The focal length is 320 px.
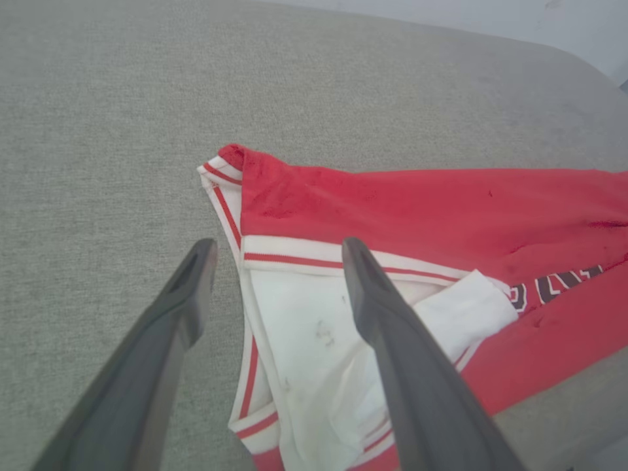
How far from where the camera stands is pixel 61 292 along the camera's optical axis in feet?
0.512

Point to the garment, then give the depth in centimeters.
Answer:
[430, 209], 23.7 centimeters

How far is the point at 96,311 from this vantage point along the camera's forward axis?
157 millimetres

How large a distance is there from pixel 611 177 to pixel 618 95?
289 mm

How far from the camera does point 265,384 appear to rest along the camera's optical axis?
167mm

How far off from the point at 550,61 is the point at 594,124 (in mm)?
149

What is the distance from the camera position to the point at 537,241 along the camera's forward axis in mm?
255

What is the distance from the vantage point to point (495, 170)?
28.1 cm

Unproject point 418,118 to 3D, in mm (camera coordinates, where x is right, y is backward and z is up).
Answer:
(97, -299, 108)

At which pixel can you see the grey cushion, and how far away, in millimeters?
[38, 164], 182 millimeters

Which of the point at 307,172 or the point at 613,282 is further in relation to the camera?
the point at 613,282

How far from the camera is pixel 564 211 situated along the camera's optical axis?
0.882 ft

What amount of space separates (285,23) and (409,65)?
0.143 m

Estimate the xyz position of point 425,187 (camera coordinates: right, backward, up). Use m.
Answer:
(0.083, -0.244, 0.036)

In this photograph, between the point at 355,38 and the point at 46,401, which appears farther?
the point at 355,38

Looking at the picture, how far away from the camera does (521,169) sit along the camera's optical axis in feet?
0.990

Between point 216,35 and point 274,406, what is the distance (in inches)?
12.48

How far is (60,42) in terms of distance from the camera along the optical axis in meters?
0.240
